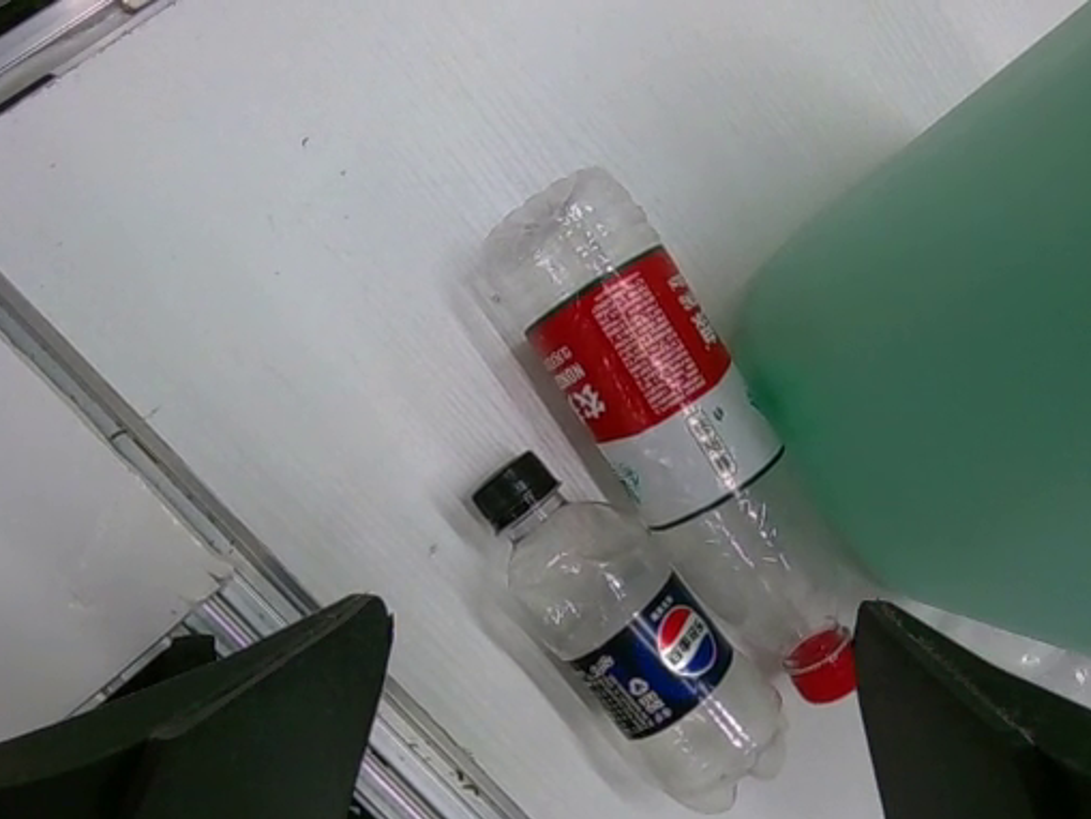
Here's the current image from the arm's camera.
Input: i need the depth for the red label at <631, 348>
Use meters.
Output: 0.302 meters.
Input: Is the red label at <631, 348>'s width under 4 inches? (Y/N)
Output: Y
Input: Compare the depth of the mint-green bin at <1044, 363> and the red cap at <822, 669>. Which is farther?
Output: The red cap is the more distant one.
